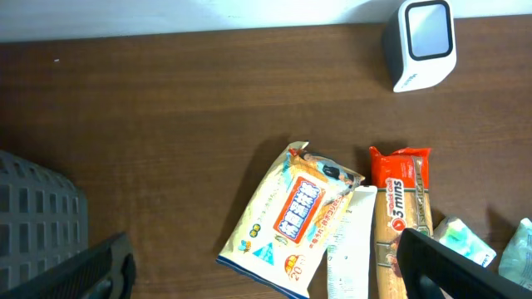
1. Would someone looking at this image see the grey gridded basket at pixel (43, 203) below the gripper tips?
No.
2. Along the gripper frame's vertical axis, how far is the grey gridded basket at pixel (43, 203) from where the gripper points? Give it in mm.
It's 112 mm down.
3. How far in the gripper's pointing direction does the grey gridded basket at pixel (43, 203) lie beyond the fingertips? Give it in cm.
Approx. 17.1 cm.
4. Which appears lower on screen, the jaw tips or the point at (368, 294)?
In the image, the point at (368, 294) appears lower than the jaw tips.
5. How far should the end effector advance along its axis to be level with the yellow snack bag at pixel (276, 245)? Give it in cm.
About 20.4 cm along the axis.
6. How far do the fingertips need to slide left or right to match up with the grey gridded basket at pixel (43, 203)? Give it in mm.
Around 250 mm to the left.
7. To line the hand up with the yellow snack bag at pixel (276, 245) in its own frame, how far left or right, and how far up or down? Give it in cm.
Go 1.3 cm to the right and 20.8 cm down.
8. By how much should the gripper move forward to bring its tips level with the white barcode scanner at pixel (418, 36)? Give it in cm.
Still 37.3 cm.
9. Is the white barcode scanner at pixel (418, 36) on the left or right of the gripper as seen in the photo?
That's right.
